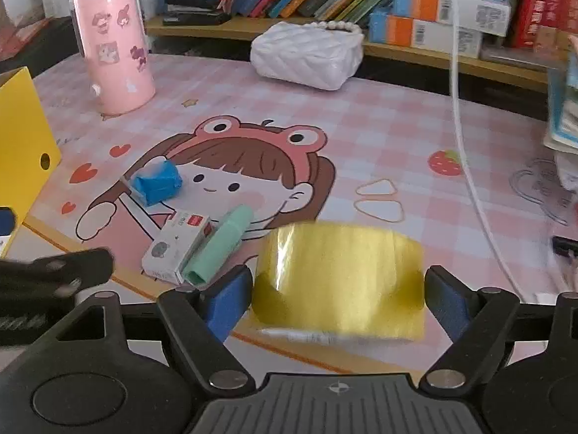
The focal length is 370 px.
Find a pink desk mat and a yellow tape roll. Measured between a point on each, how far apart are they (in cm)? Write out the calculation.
Pink desk mat: at (399, 132), depth: about 36.7 cm
Yellow tape roll: at (340, 281), depth: about 11.7 cm
Gap across the image: about 10.4 cm
Depth gap = 36.7 - 11.7 = 25.0 cm
Distance = sqrt(gap across the image^2 + depth gap^2) = sqrt(10.4^2 + 25.0^2) = 27.1 cm
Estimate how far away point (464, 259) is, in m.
0.247
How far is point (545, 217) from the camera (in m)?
0.276
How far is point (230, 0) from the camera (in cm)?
53.2
